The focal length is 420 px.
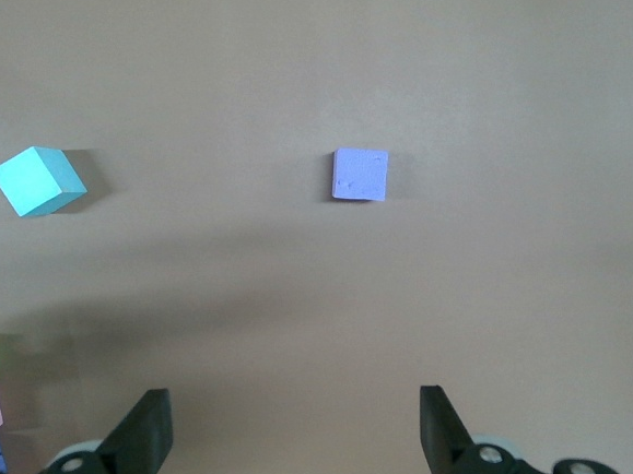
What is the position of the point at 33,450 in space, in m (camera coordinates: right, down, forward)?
(-0.397, 0.300, 0.594)

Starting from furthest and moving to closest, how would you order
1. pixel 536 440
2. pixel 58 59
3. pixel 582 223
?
pixel 536 440 > pixel 582 223 > pixel 58 59

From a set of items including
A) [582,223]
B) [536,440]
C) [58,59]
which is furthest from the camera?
[536,440]

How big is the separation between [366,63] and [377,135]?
93mm

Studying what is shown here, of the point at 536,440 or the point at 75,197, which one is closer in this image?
the point at 75,197

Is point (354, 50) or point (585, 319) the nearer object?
point (354, 50)

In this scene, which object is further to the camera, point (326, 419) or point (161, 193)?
point (326, 419)

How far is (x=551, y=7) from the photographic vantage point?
0.543 meters

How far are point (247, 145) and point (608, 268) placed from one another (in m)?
0.531

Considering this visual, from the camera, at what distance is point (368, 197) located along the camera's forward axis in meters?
0.506

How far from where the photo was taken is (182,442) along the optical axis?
0.600 m

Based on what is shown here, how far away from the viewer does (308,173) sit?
22.01 inches

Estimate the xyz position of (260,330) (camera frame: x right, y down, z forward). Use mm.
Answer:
(-77, 129, 583)

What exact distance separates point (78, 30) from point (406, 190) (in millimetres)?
463

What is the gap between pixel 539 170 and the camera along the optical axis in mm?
568

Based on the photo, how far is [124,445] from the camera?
114mm

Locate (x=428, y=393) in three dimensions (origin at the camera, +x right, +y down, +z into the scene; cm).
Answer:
(4.0, 5.7, 15.2)

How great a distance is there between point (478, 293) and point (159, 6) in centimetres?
56.4

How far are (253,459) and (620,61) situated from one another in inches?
29.41

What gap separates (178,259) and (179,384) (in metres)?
0.178

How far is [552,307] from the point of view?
1.943 ft

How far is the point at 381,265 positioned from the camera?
57.8 centimetres

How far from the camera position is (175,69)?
1.768ft
